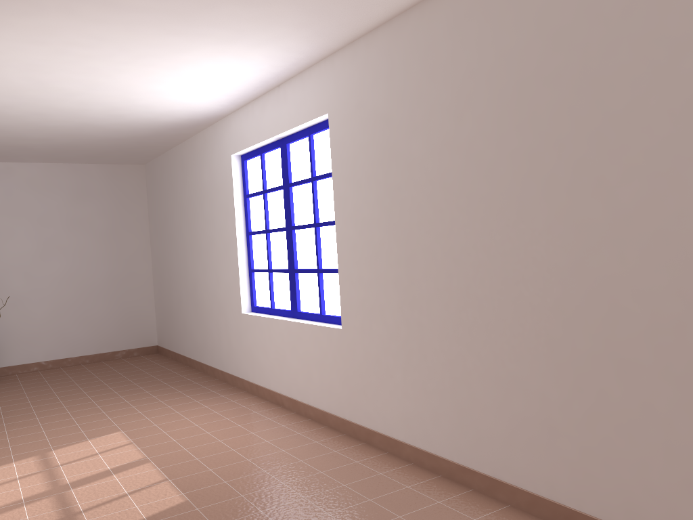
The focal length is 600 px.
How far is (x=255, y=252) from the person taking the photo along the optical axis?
552 centimetres

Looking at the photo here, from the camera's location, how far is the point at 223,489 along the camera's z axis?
126 inches

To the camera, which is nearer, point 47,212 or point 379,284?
point 379,284

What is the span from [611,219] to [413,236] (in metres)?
1.19

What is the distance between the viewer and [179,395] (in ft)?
17.9

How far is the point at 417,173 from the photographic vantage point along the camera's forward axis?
3234 mm

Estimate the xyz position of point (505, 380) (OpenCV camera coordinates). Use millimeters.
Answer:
(742, 562, 2794)

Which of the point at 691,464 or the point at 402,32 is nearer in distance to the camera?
the point at 691,464

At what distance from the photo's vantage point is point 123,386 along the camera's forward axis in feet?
19.6

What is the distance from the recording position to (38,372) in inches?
278

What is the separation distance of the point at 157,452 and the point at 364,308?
165cm

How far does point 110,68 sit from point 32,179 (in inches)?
160

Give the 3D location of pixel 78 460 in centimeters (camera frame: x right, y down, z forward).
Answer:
(-171, 128, 383)

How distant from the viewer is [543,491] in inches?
104

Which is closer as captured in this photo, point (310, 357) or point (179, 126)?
point (310, 357)

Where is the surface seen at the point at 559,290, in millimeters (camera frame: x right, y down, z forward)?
(889, 129, 2508)

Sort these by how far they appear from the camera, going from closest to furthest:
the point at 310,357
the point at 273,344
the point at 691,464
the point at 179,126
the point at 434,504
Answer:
the point at 691,464 < the point at 434,504 < the point at 310,357 < the point at 273,344 < the point at 179,126

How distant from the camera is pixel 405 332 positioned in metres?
3.41

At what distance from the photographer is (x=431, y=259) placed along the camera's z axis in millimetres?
3183

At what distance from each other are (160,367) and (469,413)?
4795mm

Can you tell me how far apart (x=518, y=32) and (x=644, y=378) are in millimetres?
1516

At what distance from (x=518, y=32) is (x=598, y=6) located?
15.3 inches

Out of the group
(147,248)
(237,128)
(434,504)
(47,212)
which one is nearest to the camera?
(434,504)
